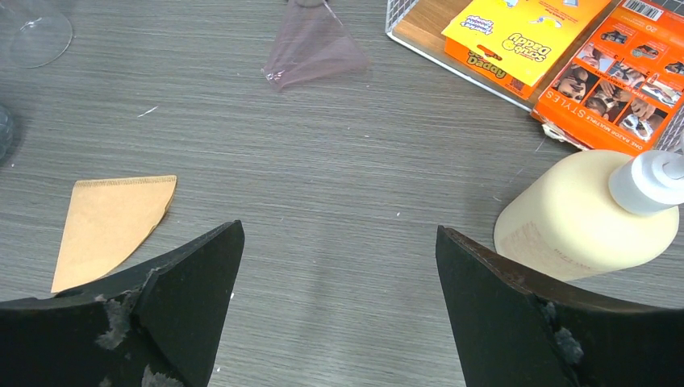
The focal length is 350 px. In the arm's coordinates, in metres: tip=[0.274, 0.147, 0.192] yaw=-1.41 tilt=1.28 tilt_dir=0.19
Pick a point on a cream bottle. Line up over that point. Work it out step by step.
Cream bottle: pixel (590, 223)
Where the gripper would land: (362, 290)
Offset right in the picture: about 0.142 m
Offset up in the picture: about 0.021 m
Picture right, in the arm's axes = (cos(yaw), sin(yaw)) = (cos(-1.41), sin(-1.41)) = (0.160, -0.987)
Picture up, in the arm's axes = (-sin(yaw), cos(yaw)) = (0.987, 0.160)
Move = offset right * picture right + offset up * picture up = 0.142 * (0.160, -0.987) + 0.021 * (0.987, 0.160) = (0.043, -0.137) m
Goal = tip + move = (0.274, 0.147) + (0.043, -0.137) = (0.317, 0.010) m
Distance to move = sqrt(0.043^2 + (-0.137)^2) = 0.144 m
Lined up before moving (within 0.02 m)? 0.144 >= 0.02, so no
